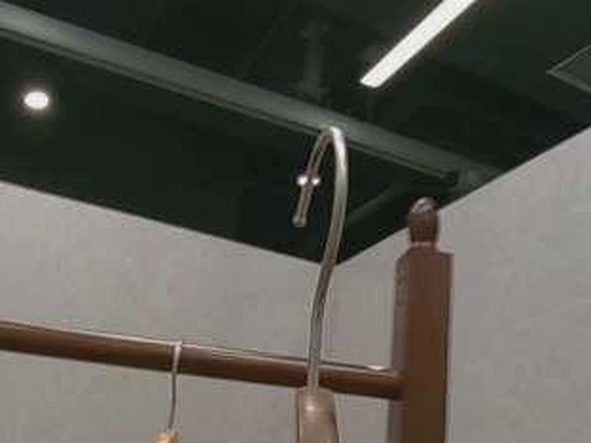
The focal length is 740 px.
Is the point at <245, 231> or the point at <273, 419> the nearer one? the point at <273, 419>
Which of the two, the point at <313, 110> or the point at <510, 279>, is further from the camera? the point at <313, 110>
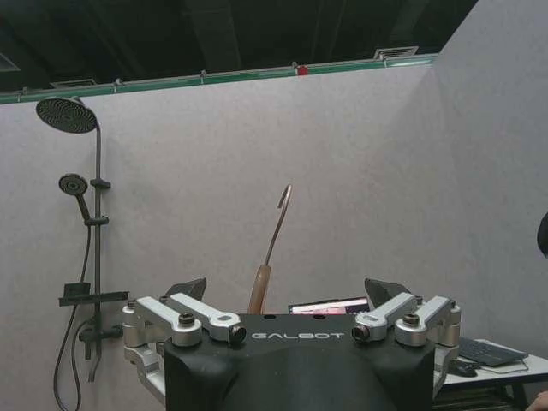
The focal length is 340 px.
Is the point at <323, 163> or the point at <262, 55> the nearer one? the point at <323, 163>
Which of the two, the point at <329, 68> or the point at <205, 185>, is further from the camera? the point at <329, 68>
